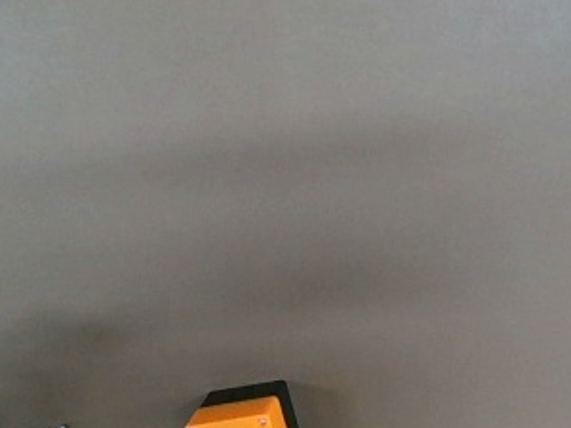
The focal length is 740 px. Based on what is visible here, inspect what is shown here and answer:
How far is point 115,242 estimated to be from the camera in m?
0.635

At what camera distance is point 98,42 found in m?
0.600

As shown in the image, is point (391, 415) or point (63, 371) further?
point (63, 371)

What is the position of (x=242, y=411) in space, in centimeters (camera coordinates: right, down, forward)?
(-3.3, 15.8, 58.8)

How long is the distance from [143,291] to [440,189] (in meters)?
0.264

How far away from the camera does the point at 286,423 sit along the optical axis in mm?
608

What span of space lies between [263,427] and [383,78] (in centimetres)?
28.3

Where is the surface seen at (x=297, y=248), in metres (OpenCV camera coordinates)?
(0.011, 0.028, 0.601)

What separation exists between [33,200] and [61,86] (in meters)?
0.099

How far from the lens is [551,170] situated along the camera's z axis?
21.37 inches

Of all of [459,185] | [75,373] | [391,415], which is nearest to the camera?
[459,185]

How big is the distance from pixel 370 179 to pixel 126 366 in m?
0.272

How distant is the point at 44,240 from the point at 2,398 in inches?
6.28

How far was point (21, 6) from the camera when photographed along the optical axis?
23.91 inches

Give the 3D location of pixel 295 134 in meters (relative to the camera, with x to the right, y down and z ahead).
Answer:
(0.010, -0.062, 0.581)

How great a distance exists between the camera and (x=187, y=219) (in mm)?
617

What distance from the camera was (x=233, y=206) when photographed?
0.605 meters

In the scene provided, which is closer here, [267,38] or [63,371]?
[267,38]

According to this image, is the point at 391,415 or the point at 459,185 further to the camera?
the point at 391,415

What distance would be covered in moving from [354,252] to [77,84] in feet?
0.839

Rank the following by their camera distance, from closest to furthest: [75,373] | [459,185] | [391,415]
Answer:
1. [459,185]
2. [391,415]
3. [75,373]

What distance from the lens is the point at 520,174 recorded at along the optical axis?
548mm

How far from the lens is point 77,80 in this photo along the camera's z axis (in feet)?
2.005
